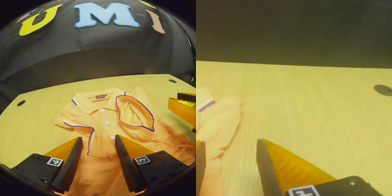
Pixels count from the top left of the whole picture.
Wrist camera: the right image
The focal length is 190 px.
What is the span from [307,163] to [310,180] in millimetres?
22

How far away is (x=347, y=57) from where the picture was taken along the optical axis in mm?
544

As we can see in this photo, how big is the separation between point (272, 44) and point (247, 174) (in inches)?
15.28

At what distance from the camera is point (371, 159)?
0.811ft

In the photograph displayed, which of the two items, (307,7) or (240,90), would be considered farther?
(307,7)

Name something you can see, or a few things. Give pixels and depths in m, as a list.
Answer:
- table (353,128): 0.307 m

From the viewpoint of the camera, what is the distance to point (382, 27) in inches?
19.64

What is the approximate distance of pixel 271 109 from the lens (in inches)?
12.70

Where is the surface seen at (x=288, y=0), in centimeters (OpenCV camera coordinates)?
(0.1, -27.1, 41.5)

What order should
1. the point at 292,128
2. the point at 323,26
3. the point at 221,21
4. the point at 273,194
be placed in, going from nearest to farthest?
the point at 273,194
the point at 292,128
the point at 221,21
the point at 323,26

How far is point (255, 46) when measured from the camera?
0.480 metres

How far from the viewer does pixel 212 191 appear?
16.0 cm

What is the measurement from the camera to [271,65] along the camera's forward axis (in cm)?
49.8

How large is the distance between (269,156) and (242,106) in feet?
0.658

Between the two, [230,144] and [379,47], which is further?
[379,47]

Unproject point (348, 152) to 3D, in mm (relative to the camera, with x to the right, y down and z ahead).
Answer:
(85, 91, 257)

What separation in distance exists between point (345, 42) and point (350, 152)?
37.3 cm

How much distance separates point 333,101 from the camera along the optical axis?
37.2 cm
